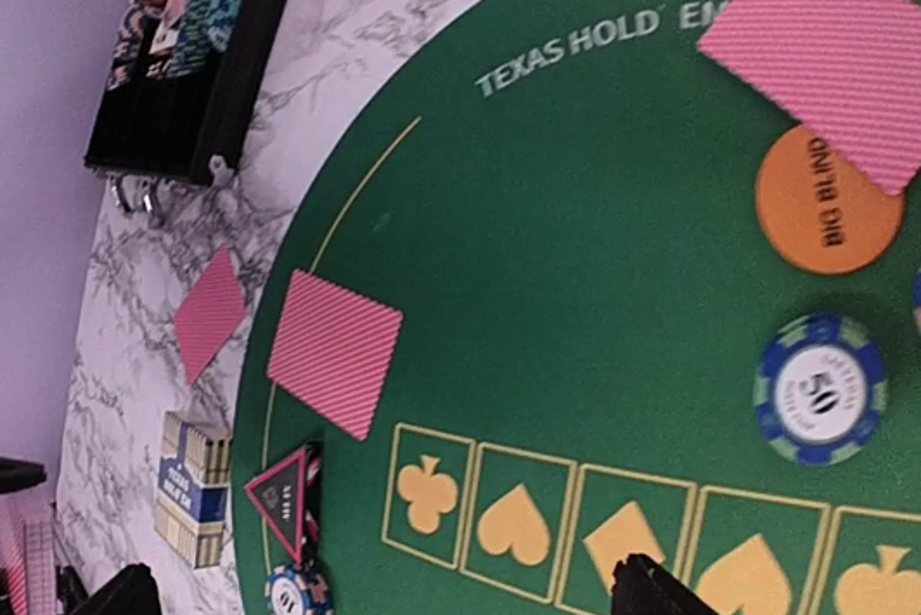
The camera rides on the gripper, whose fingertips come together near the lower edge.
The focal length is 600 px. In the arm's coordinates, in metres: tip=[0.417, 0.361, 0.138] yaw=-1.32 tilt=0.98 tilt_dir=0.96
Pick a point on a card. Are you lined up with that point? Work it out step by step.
Card: pixel (629, 511)
Going straight down, the gripper lands at: (643, 510)
Offset right in the image ≈ -0.005 m
Offset up in the image ≈ -0.001 m
Image right, in the arm's axes = (cos(yaw), sin(yaw)) = (cos(-1.32), sin(-1.32)) = (0.248, -0.969)
Image up, in the arm's axes = (-sin(yaw), cos(yaw)) = (0.969, 0.248)
Move = offset right × image right + offset up × image up = -0.005 × (0.248, -0.969) + (-0.001) × (0.969, 0.248) = (-0.002, 0.005) m
New position = tip + move = (0.417, 0.361) + (-0.002, 0.005) = (0.415, 0.366) m
Length of the move = √((-0.002)² + 0.005²) = 0.005 m
Lined up (within 0.02 m)? 0.005 < 0.02, so yes
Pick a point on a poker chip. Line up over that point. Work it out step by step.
Poker chip: pixel (821, 387)
Going straight down, the gripper lands at: (643, 510)
Offset right in the image ≈ 0.064 m
Offset up in the image ≈ 0.034 m
Image right, in the arm's axes = (cos(yaw), sin(yaw)) = (cos(-1.32), sin(-1.32)) = (0.248, -0.969)
Image up, in the arm's axes = (-sin(yaw), cos(yaw)) = (0.969, 0.248)
Move = offset right × image right + offset up × image up = 0.064 × (0.248, -0.969) + 0.034 × (0.969, 0.248) = (0.049, -0.054) m
New position = tip + move = (0.417, 0.361) + (0.049, -0.054) = (0.466, 0.307) m
Length of the move = √(0.049² + (-0.054)²) = 0.073 m
Lined up to begin with (within 0.02 m)? 0.073 ≥ 0.02, so no
